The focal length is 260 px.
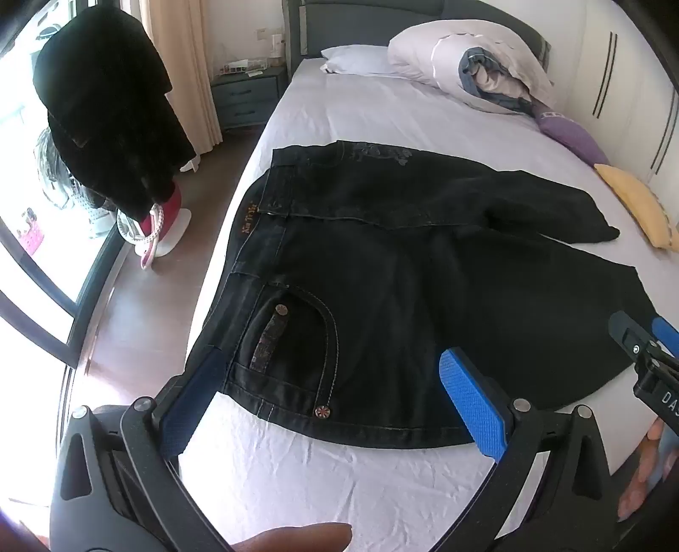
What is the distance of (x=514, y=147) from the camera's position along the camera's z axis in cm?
63.4

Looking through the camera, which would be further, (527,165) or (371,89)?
(371,89)

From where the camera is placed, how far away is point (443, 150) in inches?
23.02

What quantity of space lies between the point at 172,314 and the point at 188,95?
3.799 feet

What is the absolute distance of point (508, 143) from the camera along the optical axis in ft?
2.120

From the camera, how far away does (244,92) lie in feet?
4.085

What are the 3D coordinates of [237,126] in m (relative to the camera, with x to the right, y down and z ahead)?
(-0.614, -1.012, 1.459)

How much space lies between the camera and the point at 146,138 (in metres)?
0.574

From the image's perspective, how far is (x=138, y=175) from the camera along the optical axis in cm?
60.2

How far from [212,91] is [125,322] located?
141.1 cm

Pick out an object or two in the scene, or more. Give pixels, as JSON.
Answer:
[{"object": "small orange stitched label", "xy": [247, 218]}, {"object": "grey motif", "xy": [378, 153]}]

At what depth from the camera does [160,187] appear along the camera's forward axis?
0.692 metres

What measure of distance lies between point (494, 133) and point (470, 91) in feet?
0.622

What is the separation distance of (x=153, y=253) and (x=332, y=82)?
3.433 feet

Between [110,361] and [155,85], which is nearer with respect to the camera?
[155,85]

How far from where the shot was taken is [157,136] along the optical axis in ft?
2.035

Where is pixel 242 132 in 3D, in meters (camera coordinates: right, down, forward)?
(-0.594, -1.010, 1.538)
